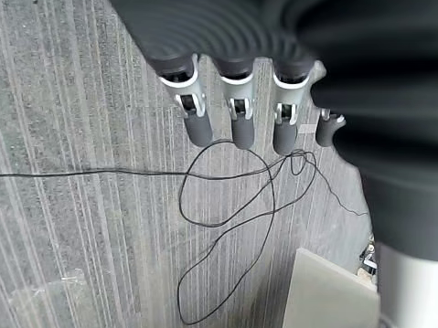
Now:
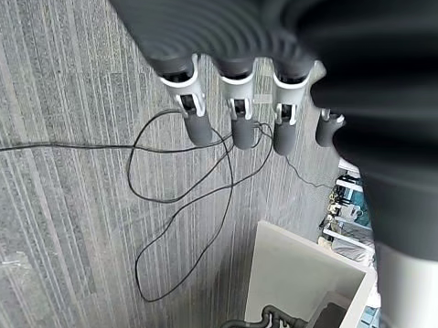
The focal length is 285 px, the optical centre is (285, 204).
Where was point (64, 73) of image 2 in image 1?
[133, 107]
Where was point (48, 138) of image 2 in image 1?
[114, 165]
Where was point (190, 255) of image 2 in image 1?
[229, 280]
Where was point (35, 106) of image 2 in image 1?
[105, 136]
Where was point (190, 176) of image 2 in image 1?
[235, 202]
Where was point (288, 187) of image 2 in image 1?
[329, 215]
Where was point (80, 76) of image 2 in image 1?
[146, 110]
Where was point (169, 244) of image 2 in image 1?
[211, 268]
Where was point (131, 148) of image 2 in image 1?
[184, 175]
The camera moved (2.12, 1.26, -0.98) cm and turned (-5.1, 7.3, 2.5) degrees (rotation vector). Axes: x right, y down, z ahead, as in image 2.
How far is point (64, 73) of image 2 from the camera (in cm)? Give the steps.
Match in image 1: (133, 107)
Lens distortion: small
Corrected for the turn = (133, 107) rotated by (5.1, -7.3, -2.5) degrees = (70, 76)
Disparity in x = 70 - 64 = 6 px, too small to triangulate
Depth by eye ≈ 61.5 cm
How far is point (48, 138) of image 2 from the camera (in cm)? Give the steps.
Match in image 1: (114, 165)
Lens distortion: small
Corrected for the turn = (114, 165) rotated by (5.1, -7.3, -2.5) degrees = (54, 143)
Disparity in x = 54 - 48 = 6 px, too small to triangulate
Depth by eye ≈ 63.3 cm
